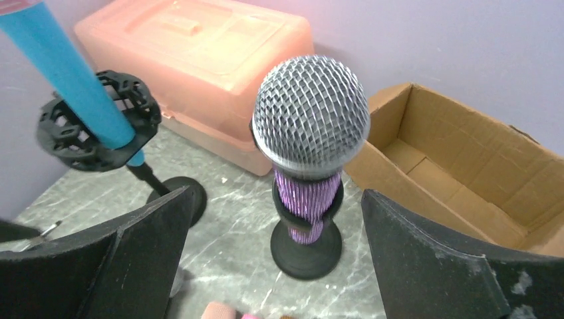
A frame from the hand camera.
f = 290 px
nearest to cam (the surface at (142,47)|the surface at (172,141)) = surface at (142,47)
nearest to cam (the surface at (2,163)|the surface at (201,292)) = surface at (201,292)
nearest to cam (the surface at (108,298)|the surface at (247,248)) = surface at (108,298)
true distance the surface at (108,298) to the surface at (201,292) (inches) = 15
d(the surface at (243,205), the surface at (247,248)) (inches) = 3
the surface at (243,205) range from camera (inches) = 20
the surface at (142,47) → the surface at (172,141) length (inches) = 8
